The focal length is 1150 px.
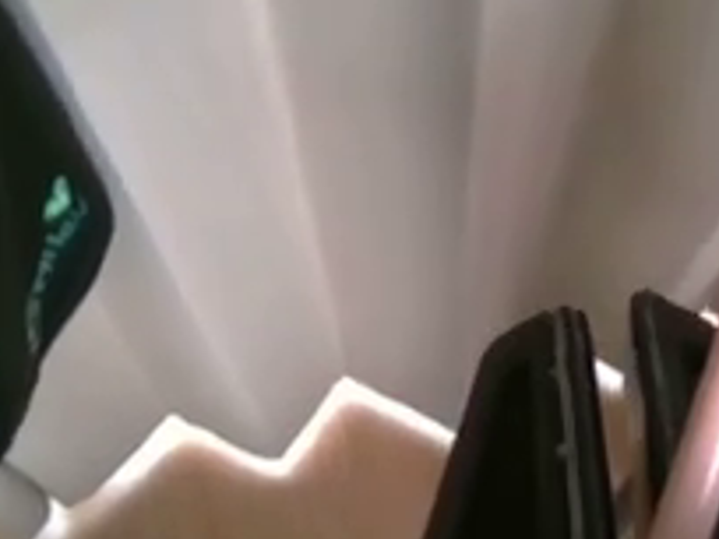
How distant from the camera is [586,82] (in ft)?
2.510

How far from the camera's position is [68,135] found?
628 millimetres

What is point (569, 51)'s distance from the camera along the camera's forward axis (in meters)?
0.709

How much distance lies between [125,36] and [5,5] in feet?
0.211

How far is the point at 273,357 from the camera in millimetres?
1018

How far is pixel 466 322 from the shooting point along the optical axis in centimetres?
100.2

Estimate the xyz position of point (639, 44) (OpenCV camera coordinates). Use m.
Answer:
(0.179, -0.142, 0.729)

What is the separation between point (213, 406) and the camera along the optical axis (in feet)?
3.571

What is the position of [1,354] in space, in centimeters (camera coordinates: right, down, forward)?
(-14.7, 3.7, 50.2)

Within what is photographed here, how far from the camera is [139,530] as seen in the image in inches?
47.53

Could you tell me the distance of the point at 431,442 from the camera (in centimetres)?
122.7

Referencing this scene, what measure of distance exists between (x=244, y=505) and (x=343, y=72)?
0.657 meters

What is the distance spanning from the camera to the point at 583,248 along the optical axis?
978mm

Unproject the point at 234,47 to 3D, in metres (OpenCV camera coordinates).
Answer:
(-0.065, -0.118, 0.653)
